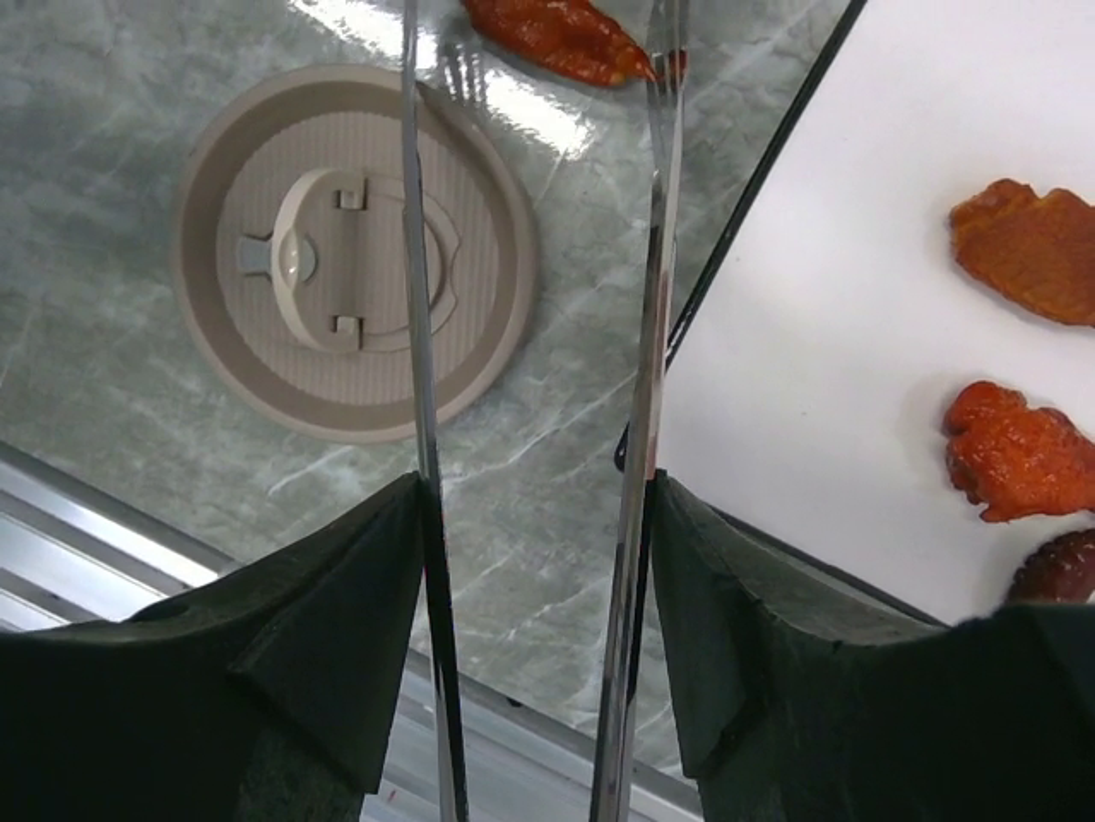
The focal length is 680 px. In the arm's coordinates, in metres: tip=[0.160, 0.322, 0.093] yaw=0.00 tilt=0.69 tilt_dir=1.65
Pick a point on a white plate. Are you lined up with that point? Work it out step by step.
White plate: pixel (839, 333)
Where the gripper would land if it went straight down: (565, 416)
Offset right in the image ≈ 0.086 m
Offset up in the image ≈ 0.029 m
Image right, in the arm's axes = (cos(yaw), sin(yaw)) = (cos(0.00), sin(0.00)) = (1.000, 0.000)
Image up, in the arm's axes = (-sin(yaw), cos(yaw)) = (0.000, 1.000)
Move = offset right × image right + offset up × image up = 0.086 × (1.000, 0.000) + 0.029 × (0.000, 1.000) = (0.086, 0.029) m
New position = tip + move = (0.160, 0.322) + (0.086, 0.029) = (0.246, 0.351) m
Distance to move = √(0.086² + 0.029²) = 0.091 m
Lined up (within 0.02 m)? 0.091 ≥ 0.02, so no
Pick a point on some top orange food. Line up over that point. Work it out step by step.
Top orange food: pixel (1023, 244)
Where the gripper would land if it went straight down: (565, 416)
Offset right in the image ≈ 0.134 m
Offset up in the image ≈ 0.056 m
Image right, in the arm's axes = (cos(yaw), sin(yaw)) = (cos(0.00), sin(0.00)) = (1.000, 0.000)
Image up, in the arm's axes = (-sin(yaw), cos(yaw)) = (0.000, 1.000)
Move = offset right × image right + offset up × image up = 0.134 × (1.000, 0.000) + 0.056 × (0.000, 1.000) = (0.134, 0.056) m
New position = tip + move = (0.160, 0.322) + (0.134, 0.056) = (0.294, 0.378) m
Distance to move = √(0.134² + 0.056²) = 0.145 m
Lined up to begin with (within 0.02 m)? 0.145 ≥ 0.02, so no
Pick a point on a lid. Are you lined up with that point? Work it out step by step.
Lid: pixel (286, 261)
Where the gripper would land if it went straight down: (565, 416)
Offset right in the image ≈ -0.073 m
Offset up in the image ≈ 0.051 m
Image right, in the arm's axes = (cos(yaw), sin(yaw)) = (cos(0.00), sin(0.00)) = (1.000, 0.000)
Image up, in the arm's axes = (-sin(yaw), cos(yaw)) = (0.000, 1.000)
Move = offset right × image right + offset up × image up = -0.073 × (1.000, 0.000) + 0.051 × (0.000, 1.000) = (-0.073, 0.051) m
New position = tip + move = (0.160, 0.322) + (-0.073, 0.051) = (0.087, 0.373) m
Distance to move = √((-0.073)² + 0.051²) = 0.089 m
Lined up (within 0.02 m)? 0.089 ≥ 0.02, so no
